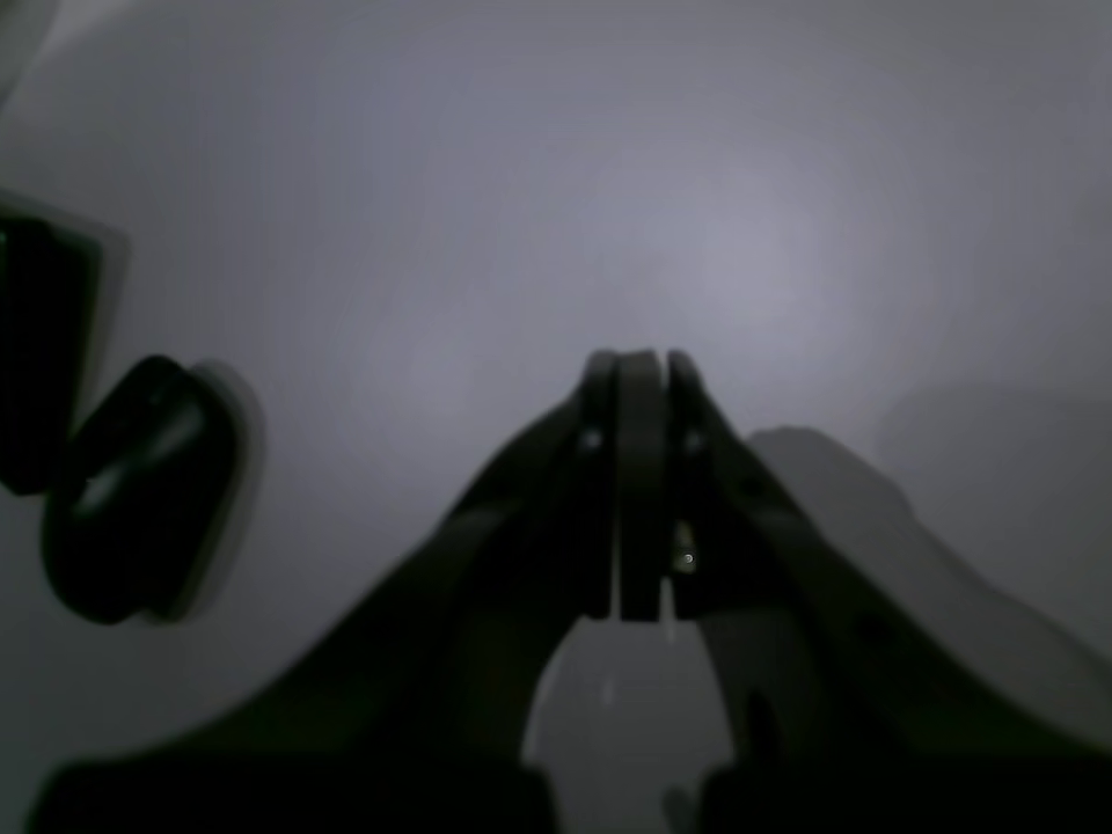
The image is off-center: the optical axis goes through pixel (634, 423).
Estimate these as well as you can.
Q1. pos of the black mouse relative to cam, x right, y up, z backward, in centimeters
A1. (-18.6, -1.8, -23.7)

